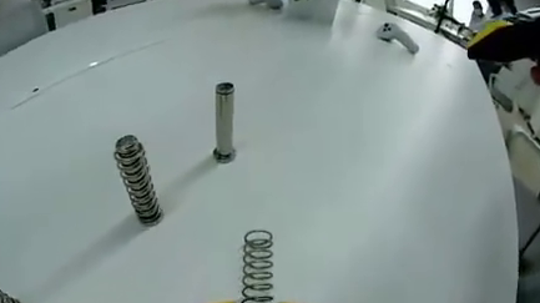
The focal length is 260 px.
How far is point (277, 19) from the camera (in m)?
0.56
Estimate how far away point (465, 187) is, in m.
0.20
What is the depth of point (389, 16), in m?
1.11
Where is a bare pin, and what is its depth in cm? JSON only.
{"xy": [225, 122], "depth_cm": 17.1}
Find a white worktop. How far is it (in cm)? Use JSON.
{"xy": [393, 197], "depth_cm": 18.5}
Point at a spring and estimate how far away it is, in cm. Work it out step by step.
Position in the image: (258, 274)
Edge pixels: (240, 278), (272, 280)
Apparent size = sqrt((272 - 240)**2 + (280 - 278)**2) = 32 px
Actual size ~ 1.7 cm
Depth = focal length * actual size / apparent size = 260 * 1.7 / 32 = 13.8 cm
